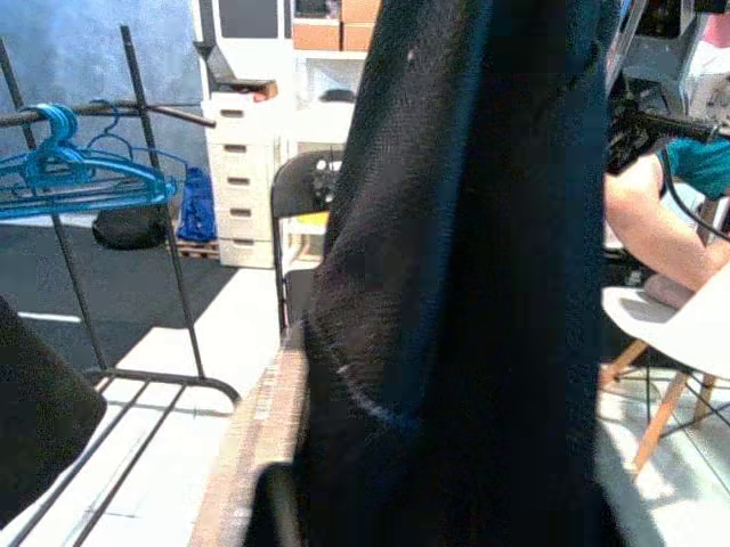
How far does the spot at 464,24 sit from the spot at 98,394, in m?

0.736

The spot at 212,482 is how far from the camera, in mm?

63

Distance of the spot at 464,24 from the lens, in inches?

2.5

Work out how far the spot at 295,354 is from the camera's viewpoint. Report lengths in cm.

7.1

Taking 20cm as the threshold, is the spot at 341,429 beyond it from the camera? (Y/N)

N

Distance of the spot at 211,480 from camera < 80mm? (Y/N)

Y

